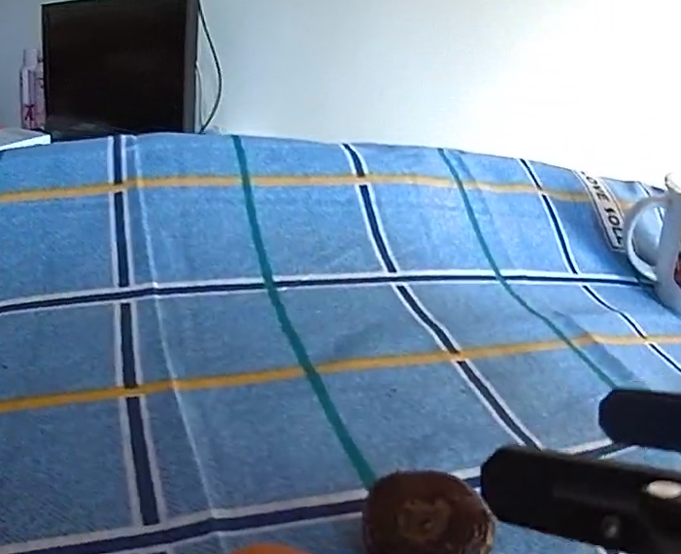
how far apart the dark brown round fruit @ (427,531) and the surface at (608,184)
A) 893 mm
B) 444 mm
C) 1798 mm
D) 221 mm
B
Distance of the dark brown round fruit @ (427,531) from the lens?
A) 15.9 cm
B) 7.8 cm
A
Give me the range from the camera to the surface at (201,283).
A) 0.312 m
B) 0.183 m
A
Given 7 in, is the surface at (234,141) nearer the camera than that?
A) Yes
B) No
B
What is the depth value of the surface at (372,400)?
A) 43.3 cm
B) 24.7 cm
B
